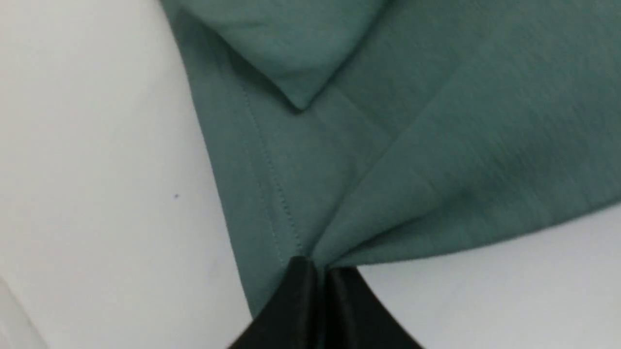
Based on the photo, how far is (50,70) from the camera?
26.3cm

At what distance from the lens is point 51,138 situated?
0.946ft

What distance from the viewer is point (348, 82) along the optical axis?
6.85 inches

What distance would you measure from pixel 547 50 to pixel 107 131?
22.7cm

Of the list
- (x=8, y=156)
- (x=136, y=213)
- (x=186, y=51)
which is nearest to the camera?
(x=186, y=51)

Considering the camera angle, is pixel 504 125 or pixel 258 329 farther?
pixel 504 125

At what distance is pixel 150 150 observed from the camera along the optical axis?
0.243 meters

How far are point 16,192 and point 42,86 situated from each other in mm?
110

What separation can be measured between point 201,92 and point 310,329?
0.147 m

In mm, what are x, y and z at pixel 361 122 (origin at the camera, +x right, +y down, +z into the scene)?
(20, -23, 175)

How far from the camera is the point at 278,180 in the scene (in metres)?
0.194

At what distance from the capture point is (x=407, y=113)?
16.3cm

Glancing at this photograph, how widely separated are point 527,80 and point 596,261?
6.6cm

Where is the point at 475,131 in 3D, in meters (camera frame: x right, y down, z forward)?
(0.055, -0.016, 0.148)

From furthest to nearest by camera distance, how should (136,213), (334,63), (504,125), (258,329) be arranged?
(136,213) > (334,63) > (504,125) > (258,329)

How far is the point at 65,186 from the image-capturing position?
0.299 meters

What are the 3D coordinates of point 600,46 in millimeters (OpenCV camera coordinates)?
(84, -39, 128)

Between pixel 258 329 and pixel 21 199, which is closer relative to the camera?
pixel 258 329

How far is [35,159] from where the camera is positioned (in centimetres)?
30.7

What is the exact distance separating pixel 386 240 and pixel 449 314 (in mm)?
45

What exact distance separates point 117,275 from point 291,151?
0.185 metres

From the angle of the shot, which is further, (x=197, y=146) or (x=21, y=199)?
(x=21, y=199)

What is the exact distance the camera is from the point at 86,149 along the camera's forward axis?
272mm
